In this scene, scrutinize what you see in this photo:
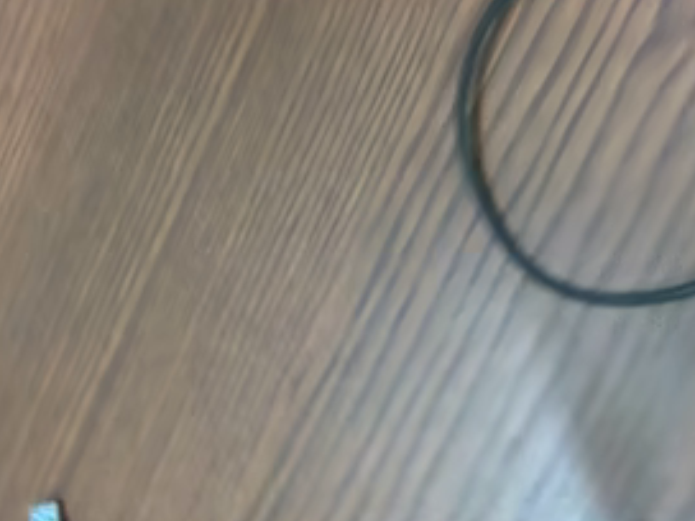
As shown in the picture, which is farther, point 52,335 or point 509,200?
point 52,335

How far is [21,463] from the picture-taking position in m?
0.361

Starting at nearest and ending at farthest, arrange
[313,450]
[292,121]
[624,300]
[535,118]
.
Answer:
[624,300], [535,118], [313,450], [292,121]

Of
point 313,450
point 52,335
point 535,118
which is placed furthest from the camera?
point 52,335

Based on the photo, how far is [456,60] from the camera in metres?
0.289

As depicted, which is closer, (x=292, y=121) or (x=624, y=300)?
(x=624, y=300)

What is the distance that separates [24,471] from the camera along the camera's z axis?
14.15 inches

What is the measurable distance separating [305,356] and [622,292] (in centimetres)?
11.3

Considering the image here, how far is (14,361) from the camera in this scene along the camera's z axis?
370mm

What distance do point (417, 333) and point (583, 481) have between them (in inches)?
2.83

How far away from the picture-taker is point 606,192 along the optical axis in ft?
0.851

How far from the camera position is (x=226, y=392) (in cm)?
31.5

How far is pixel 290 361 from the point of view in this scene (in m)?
0.304

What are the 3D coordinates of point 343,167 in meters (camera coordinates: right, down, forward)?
(-0.001, -0.034, 0.305)

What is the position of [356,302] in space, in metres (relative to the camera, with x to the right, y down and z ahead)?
(0.003, 0.015, 0.295)

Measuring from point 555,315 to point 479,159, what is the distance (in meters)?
0.059

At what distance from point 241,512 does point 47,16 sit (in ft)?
0.798

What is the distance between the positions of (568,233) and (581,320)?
0.091 feet

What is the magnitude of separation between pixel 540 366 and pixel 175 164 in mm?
170

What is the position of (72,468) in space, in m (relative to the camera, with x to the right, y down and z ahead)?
(-0.116, 0.088, 0.346)

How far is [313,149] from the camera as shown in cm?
31.1

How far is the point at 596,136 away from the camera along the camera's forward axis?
0.865 feet

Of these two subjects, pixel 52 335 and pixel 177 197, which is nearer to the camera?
pixel 177 197
